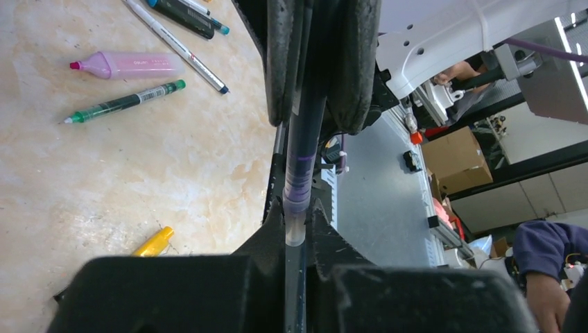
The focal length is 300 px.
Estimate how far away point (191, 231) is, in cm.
26.1
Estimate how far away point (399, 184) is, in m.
0.691
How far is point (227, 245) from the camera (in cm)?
28.4
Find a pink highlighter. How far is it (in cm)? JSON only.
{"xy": [111, 65], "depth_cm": 24.5}
